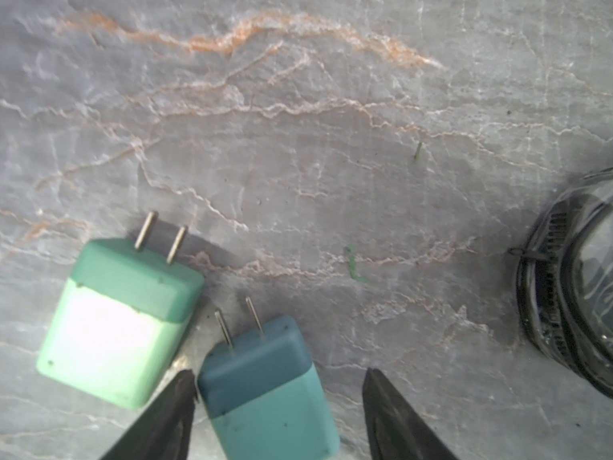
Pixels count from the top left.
- When the teal charger block at [266, 400] is spotted before the mint-green block at [115, 322] during a straight side-to-side glance across the photo, toward which side, left or right, is the glance moving?
- left
- If the gripper were directly over the mint-green block at [115, 322] but should be over the teal charger block at [266, 400], which way should it shift to correct the error, left or right?
- right
